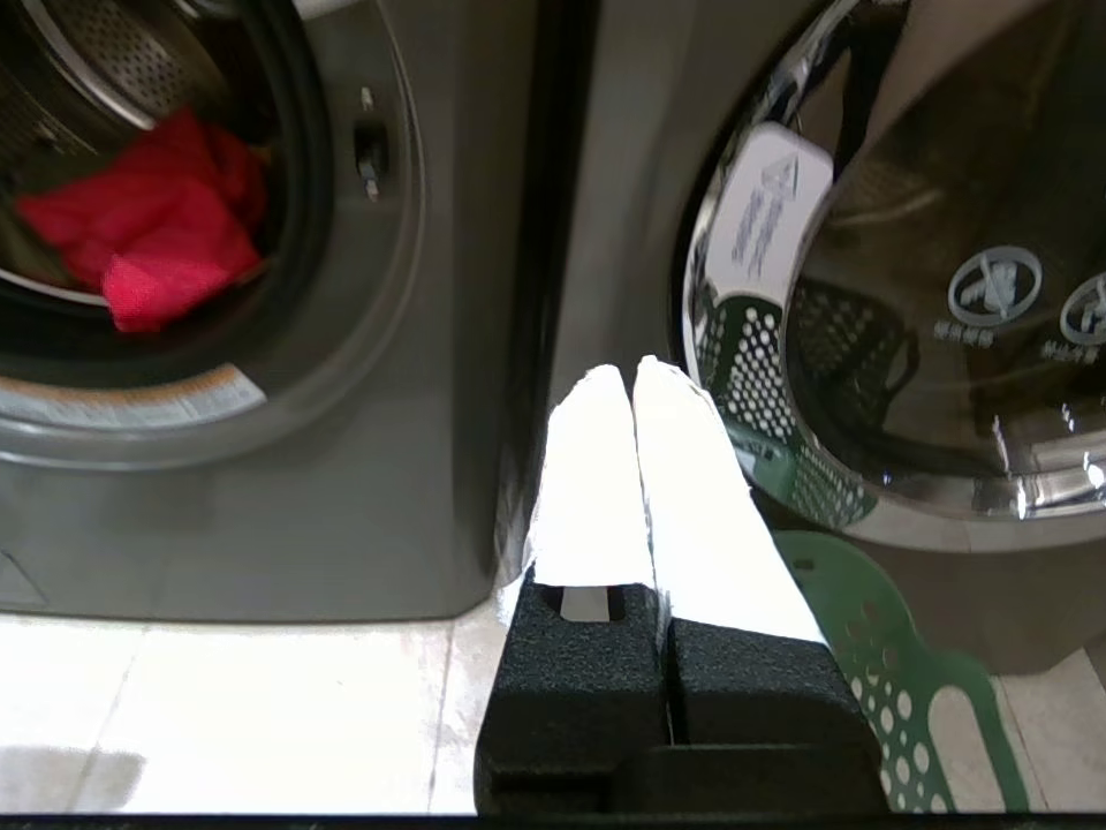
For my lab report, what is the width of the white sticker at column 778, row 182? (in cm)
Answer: Roughly 5.2 cm.
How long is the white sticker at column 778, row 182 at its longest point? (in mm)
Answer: around 98 mm
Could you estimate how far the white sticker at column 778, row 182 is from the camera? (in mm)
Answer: About 404 mm from the camera.
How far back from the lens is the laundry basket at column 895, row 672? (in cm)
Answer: The depth is 58.3 cm.
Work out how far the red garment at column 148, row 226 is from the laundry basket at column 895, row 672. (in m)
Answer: My estimate is 0.713 m.
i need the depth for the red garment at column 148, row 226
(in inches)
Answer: 24.8 in, roughly.
